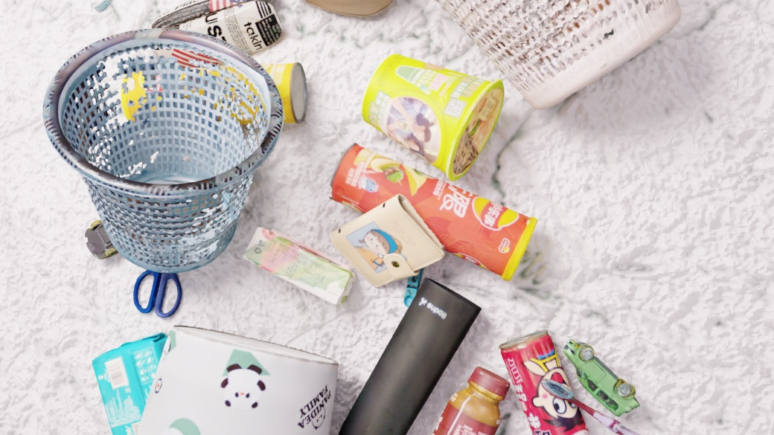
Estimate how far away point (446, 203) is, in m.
0.698
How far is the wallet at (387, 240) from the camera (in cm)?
73.4
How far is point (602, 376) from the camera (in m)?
0.678
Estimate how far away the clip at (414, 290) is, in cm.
76.2
